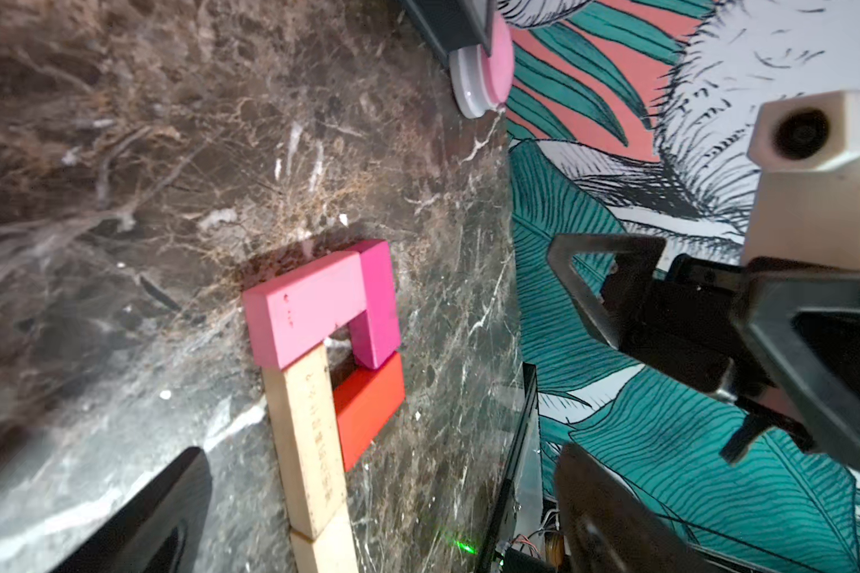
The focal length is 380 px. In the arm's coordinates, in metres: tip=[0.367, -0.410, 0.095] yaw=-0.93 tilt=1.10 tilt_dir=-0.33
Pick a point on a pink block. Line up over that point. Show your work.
Pink block: at (304, 308)
Where the gripper would land: (201, 411)
Offset right in the picture ≈ 0.033 m
Offset up in the picture ≈ 0.031 m
Picture right, in the arm's axes = (cos(yaw), sin(yaw)) = (cos(-0.93), sin(-0.93)) = (0.598, -0.802)
Picture up, in the arm's axes = (-sin(yaw), cos(yaw)) = (0.802, 0.598)
Move = offset right × picture right + offset up × picture up = 0.033 × (0.598, -0.802) + 0.031 × (0.802, 0.598) = (0.045, -0.008) m
Target = tip + move = (0.367, -0.410) + (0.045, -0.008) = (0.412, -0.418) m
Distance to move = √(0.045² + (-0.008)²) = 0.046 m
Lined up already (within 0.02 m)? 0.046 ≥ 0.02, so no
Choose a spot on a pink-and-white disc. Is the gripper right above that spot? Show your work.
Pink-and-white disc: at (483, 74)
Where the gripper would land: (201, 411)
Offset right in the picture ≈ 0.223 m
Offset up in the picture ≈ 0.199 m
Picture right, in the arm's axes = (cos(yaw), sin(yaw)) = (cos(-0.93), sin(-0.93)) = (0.598, -0.802)
Picture up, in the arm's axes = (-sin(yaw), cos(yaw)) = (0.802, 0.598)
Move = offset right × picture right + offset up × picture up = 0.223 × (0.598, -0.802) + 0.199 × (0.802, 0.598) = (0.293, -0.060) m
Target = tip + move = (0.367, -0.410) + (0.293, -0.060) = (0.660, -0.470) m
Distance to move = √(0.293² + (-0.060)²) = 0.299 m
Lined up (within 0.02 m)? 0.299 ≥ 0.02, so no
